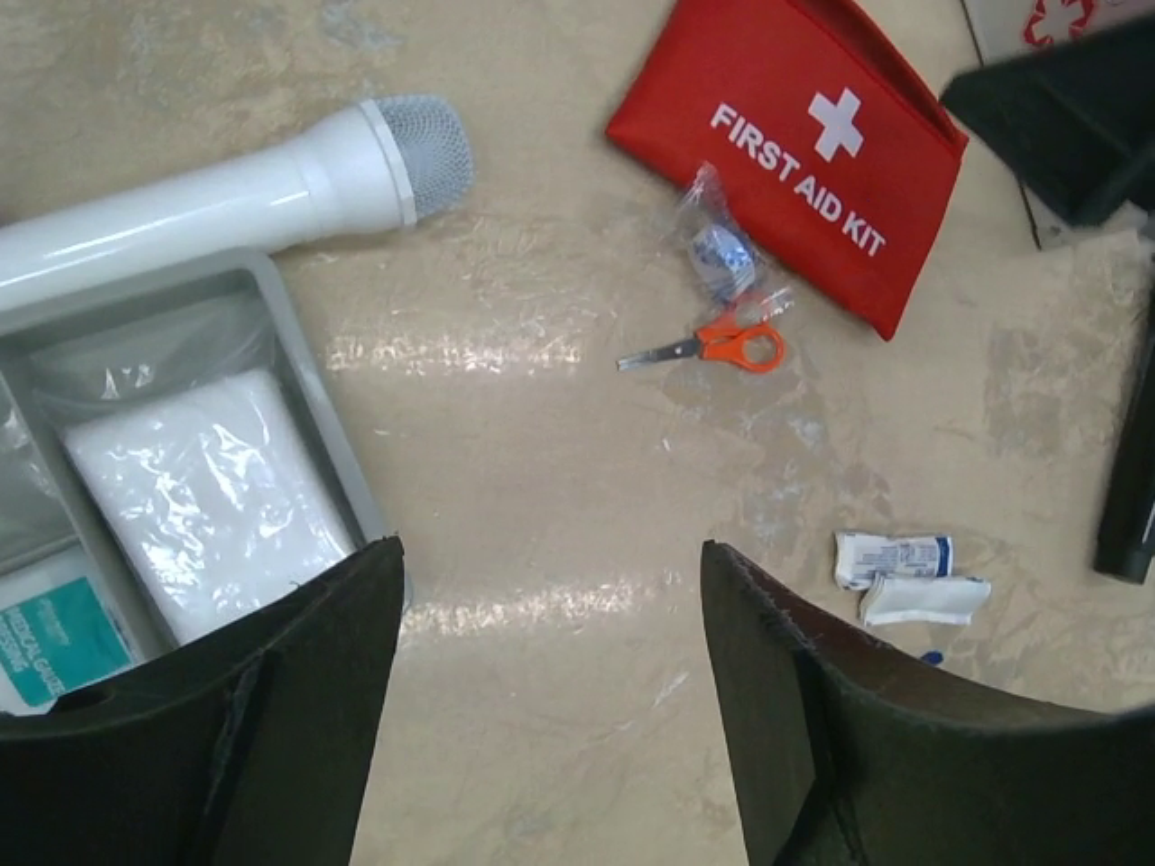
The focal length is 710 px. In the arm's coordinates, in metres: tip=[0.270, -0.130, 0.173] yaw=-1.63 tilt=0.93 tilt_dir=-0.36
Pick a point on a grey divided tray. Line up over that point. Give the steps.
Grey divided tray: pixel (130, 323)
Spot straight below the gripper: (421, 506)
Error right in the image ≈ -0.105 m
Error up in the image ≈ 0.069 m
Image right, in the arm's axes = (cos(yaw), sin(yaw)) = (cos(-1.63), sin(-1.63)) = (-0.059, -0.998)
Image up, in the arm's axes = (-sin(yaw), cos(yaw)) = (0.998, -0.059)
Move = error right × image right + error up × image up = -0.105 × (-0.059, -0.998) + 0.069 × (0.998, -0.059) = (0.075, 0.101) m
New position = tip + move = (0.270, -0.130) + (0.075, 0.101) = (0.345, -0.029) m
Distance to move = √(0.075² + 0.101²) = 0.126 m
Lined up before moving (within 0.02 m)? 0.126 ≥ 0.02, so no
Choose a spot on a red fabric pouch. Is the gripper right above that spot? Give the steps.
Red fabric pouch: pixel (832, 145)
Spot straight below the gripper: (421, 506)
Error right in the image ≈ 0.193 m
Error up in the image ≈ 0.176 m
Image right, in the arm's axes = (cos(yaw), sin(yaw)) = (cos(-1.63), sin(-1.63)) = (-0.059, -0.998)
Image up, in the arm's axes = (-sin(yaw), cos(yaw)) = (0.998, -0.059)
Move = error right × image right + error up × image up = 0.193 × (-0.059, -0.998) + 0.176 × (0.998, -0.059) = (0.164, -0.203) m
New position = tip + move = (0.270, -0.130) + (0.164, -0.203) = (0.434, -0.333) m
Distance to move = √(0.164² + (-0.203)²) = 0.261 m
Lined up (within 0.02 m)? 0.261 ≥ 0.02, so no
